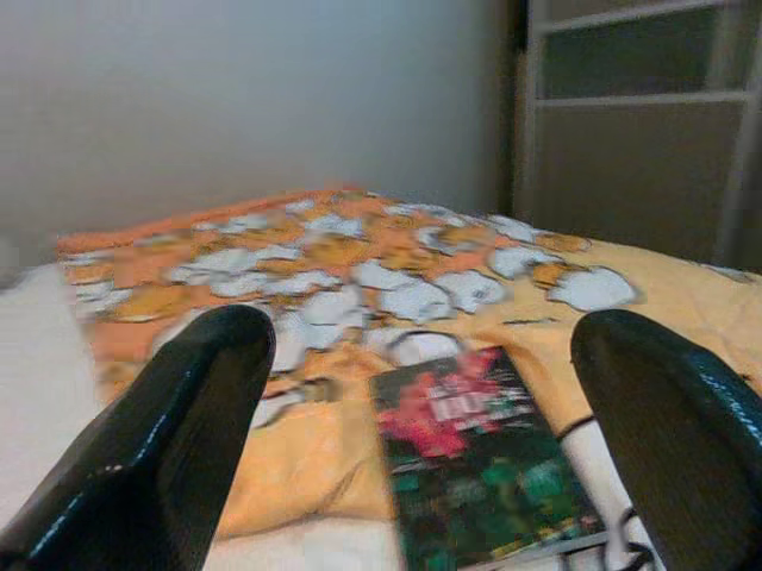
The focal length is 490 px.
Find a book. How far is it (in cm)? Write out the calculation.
Location: (475, 458)
Edges: (389, 480), (553, 435)
Size in the image = √((553 - 389)² + (480 - 435)²) = 170 px
Actual size ≈ 13.6 cm
Distance from the camera = focal length · actual size / size in the image = 490 · 13.6 / 170 = 39.2 cm
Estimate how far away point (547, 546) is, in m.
0.319
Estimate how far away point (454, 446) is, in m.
0.396
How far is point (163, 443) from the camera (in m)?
0.061
